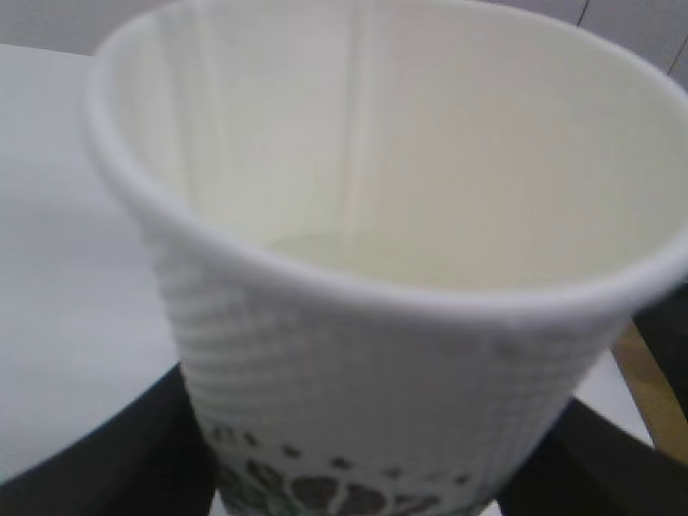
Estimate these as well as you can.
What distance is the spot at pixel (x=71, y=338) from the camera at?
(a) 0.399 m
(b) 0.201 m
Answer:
b
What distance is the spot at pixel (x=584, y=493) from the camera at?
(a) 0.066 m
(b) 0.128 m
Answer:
a
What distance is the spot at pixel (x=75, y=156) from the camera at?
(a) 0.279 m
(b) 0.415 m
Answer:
a
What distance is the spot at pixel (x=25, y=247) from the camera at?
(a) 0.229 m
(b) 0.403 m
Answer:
a
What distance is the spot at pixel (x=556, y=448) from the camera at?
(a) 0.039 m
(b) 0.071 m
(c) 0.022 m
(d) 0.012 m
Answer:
b
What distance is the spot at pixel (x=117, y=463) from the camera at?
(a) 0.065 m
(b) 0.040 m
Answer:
a
